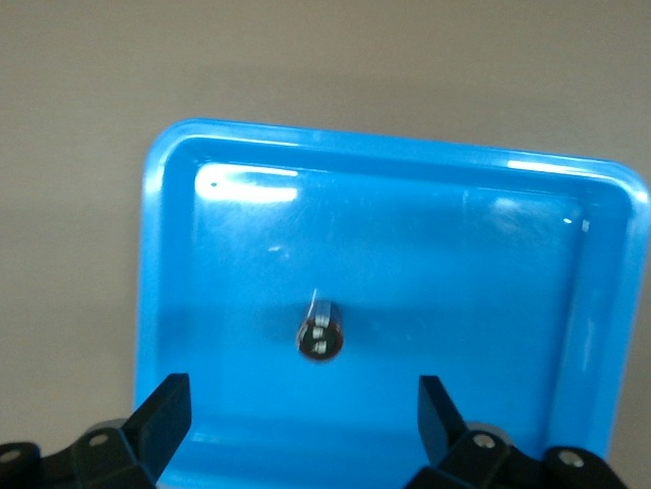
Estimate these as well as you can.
How far does the blue tray at (570, 336) sit from the spot at pixel (85, 125)?
[1] 38.6 cm
[2] 59.1 cm
-> 1
Find how much deeper the blue tray at (570, 336) is than the capacitor at (320, 334) in this image.
[1] 4.2 cm
[2] 19.2 cm
[3] 2.0 cm
[4] 9.0 cm
-> 1
What is the distance between the camera and the spot at pixel (527, 70)?
[1] 27.3 cm
[2] 57.6 cm
[3] 121.4 cm
[4] 256.0 cm
-> 1
From where this photo was taken, how far away is the spot at pixel (605, 421)?
[1] 5.6 cm
[2] 16.0 cm
[3] 9.5 cm
[4] 27.0 cm
-> 4
From this vantage point, how far off is the spot at pixel (330, 315)?
[1] 15.9 cm
[2] 26.3 cm
-> 2
How far from the camera would you say the spot at pixel (461, 330) is?
[1] 29.4 cm
[2] 18.0 cm
[3] 11.0 cm
-> 1
